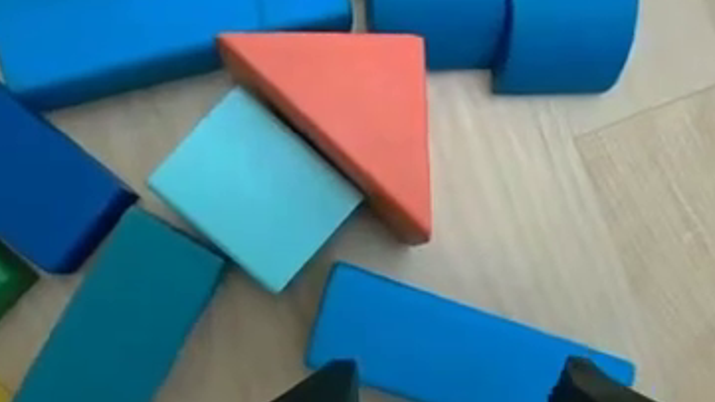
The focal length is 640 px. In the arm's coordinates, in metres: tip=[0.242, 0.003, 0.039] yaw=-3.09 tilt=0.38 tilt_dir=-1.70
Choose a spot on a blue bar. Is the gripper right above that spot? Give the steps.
Blue bar: at (470, 355)
Going straight down, the gripper lands at: (437, 354)
Gap right in the image: about 0.008 m
Gap up in the image: about 0.000 m
Image right, in the arm's axes = (cos(yaw), sin(yaw)) = (cos(-3.09), sin(-3.09)) = (-0.999, -0.052)
Image up, in the arm's axes = (-sin(yaw), cos(yaw)) = (0.052, -0.999)
Move = gap right * image right + gap up * image up = 0.008 * (-0.999, -0.052) + 0.000 * (0.052, -0.999) = (-0.008, 0.000) m
New position = tip + move = (0.242, 0.003) + (-0.008, 0.000) = (0.234, 0.003) m
Length of the move = sqrt((-0.008)^2 + 0.000^2) = 0.008 m
Lined up (within 0.02 m)? 0.008 < 0.02, so yes
